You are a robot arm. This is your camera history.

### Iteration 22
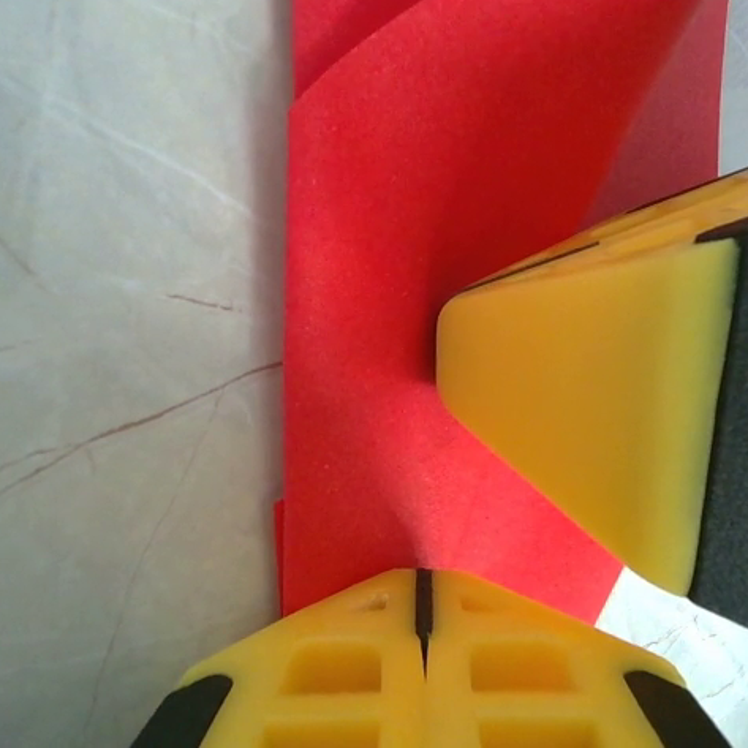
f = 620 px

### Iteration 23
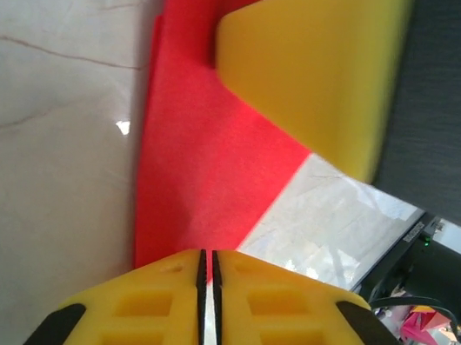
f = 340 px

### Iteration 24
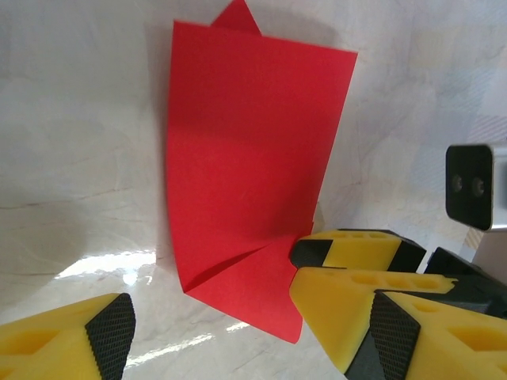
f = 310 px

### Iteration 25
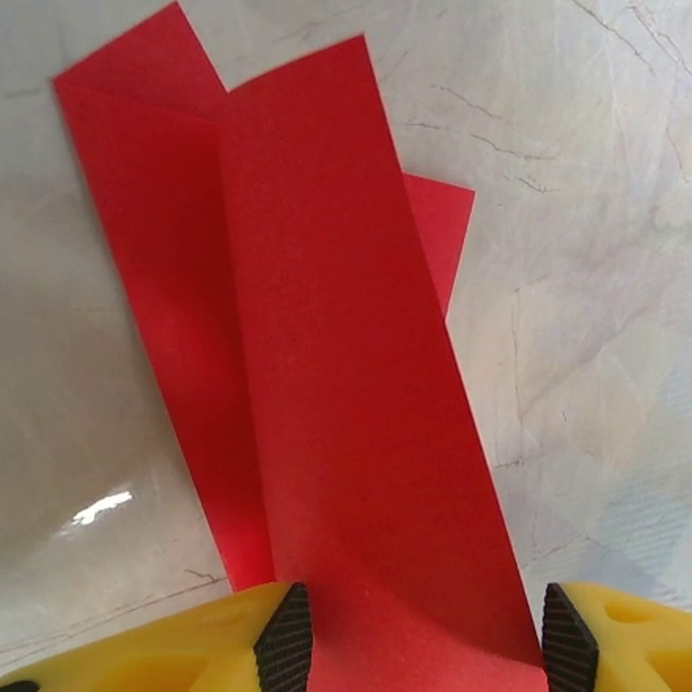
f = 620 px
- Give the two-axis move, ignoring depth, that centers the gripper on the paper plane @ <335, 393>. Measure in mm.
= 12 to the left, then 34 up
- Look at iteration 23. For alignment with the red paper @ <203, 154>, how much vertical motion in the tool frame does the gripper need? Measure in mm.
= 28 up
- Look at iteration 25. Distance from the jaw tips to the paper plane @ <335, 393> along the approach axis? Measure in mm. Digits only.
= 6
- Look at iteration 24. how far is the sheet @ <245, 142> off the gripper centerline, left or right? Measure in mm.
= 2 to the left
